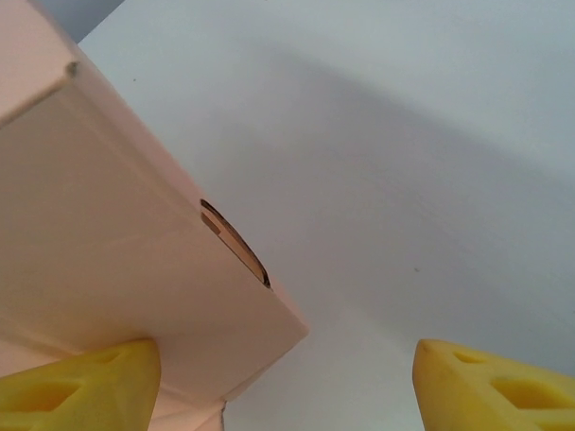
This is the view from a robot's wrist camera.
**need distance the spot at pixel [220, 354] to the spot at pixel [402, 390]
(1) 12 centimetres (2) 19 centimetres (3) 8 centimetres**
(1) 12 centimetres

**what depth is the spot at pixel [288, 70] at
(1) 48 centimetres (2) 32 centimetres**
(2) 32 centimetres

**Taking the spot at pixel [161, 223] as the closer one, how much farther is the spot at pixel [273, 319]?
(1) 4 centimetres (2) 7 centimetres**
(1) 4 centimetres

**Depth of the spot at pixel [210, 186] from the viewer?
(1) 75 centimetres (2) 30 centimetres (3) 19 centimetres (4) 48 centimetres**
(2) 30 centimetres

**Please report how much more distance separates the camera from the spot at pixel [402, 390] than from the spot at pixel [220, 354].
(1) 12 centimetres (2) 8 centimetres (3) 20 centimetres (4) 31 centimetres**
(2) 8 centimetres

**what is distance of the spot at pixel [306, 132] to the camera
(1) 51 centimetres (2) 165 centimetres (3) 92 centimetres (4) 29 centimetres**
(4) 29 centimetres

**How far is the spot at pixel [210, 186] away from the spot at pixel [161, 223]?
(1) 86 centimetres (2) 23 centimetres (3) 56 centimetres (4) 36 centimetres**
(2) 23 centimetres

